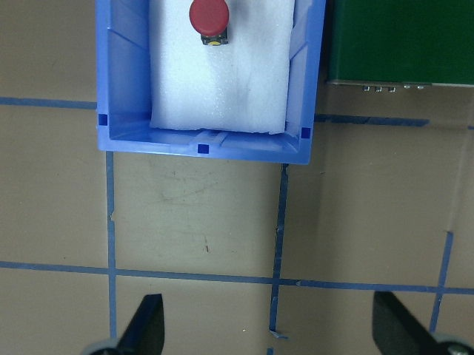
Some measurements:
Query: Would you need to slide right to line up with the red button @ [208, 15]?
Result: no
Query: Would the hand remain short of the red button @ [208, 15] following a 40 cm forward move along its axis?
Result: no
